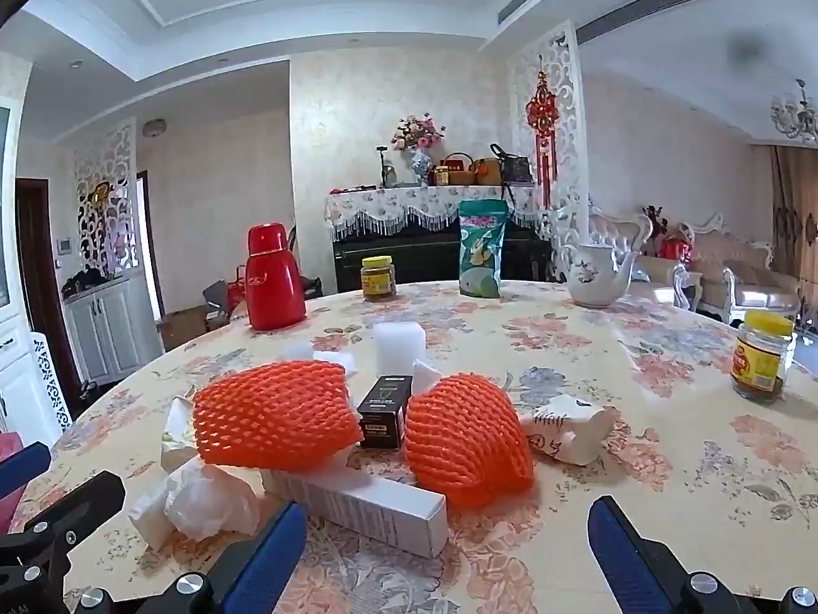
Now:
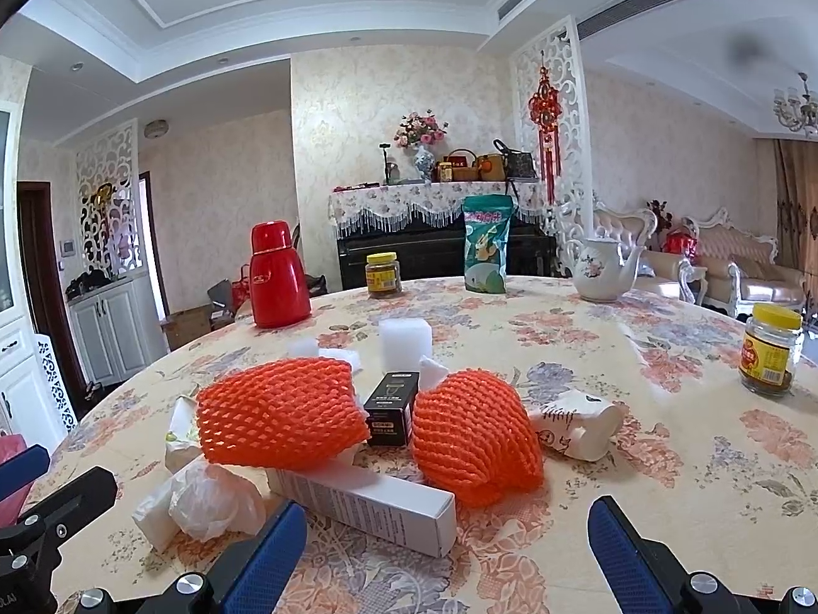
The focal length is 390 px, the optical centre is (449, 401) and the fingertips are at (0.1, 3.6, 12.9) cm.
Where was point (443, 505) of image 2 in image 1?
[434, 506]
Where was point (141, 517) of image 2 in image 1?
[137, 516]
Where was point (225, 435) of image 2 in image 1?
[221, 436]
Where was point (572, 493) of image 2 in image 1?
[561, 496]
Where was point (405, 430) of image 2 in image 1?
[398, 433]
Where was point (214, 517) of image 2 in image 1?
[209, 516]
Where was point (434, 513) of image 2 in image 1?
[426, 514]
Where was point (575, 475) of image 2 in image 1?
[565, 478]
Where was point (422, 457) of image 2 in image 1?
[414, 460]
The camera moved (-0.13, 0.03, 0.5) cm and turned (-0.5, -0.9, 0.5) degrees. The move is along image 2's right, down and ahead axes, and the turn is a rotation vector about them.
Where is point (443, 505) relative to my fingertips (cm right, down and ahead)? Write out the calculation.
Match in image 1: (434, 506)
Lens distortion: small
With the camera's turn undone = (434, 506) rotated by (0.5, 0.9, -0.5) degrees = (441, 502)
Shift in y = 502 − 505 = -3 px, too small to triangulate
Depth by eye ≈ 22.3 cm
Right of the camera ≈ -0.4 cm
Down from the camera ≈ 6.1 cm
From the fingertips = (right, down, depth) − fingertips = (-0.4, 6.1, 22.3) − (0.1, 3.6, 12.9) = (-0.5, 2.5, 9.4) cm
Would closing now pinch that exact spot? no
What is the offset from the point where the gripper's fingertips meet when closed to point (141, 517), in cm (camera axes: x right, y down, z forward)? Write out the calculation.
Match in image 1: (137, 516)
Lens distortion: too large to triangulate
Depth by eye ≈ 20.6 cm
Right of the camera ≈ -22.2 cm
Down from the camera ≈ 8.3 cm
From the fingertips = (right, down, depth) − fingertips = (-22.2, 8.3, 20.6) − (0.1, 3.6, 12.9) = (-22.3, 4.7, 7.7) cm
Would closing now pinch that exact spot? no
